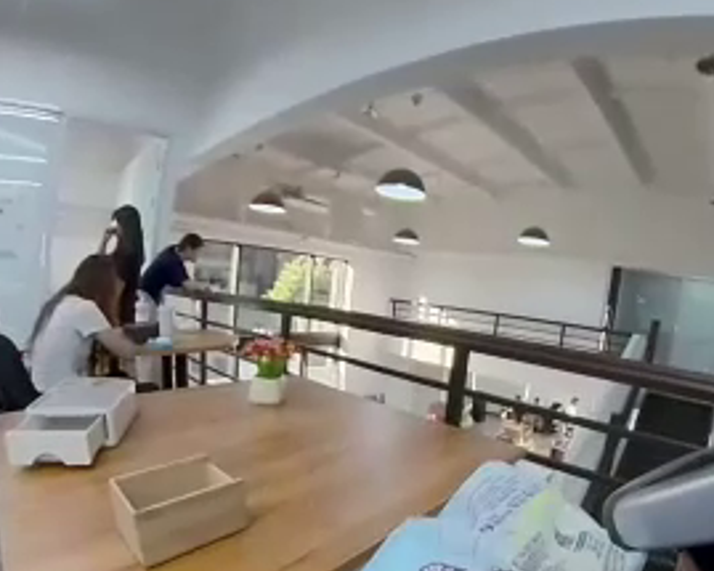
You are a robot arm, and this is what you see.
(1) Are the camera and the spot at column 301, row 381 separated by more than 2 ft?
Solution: Yep.
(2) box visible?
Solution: Yep.
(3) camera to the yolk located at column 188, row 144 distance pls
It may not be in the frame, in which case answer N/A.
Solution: N/A
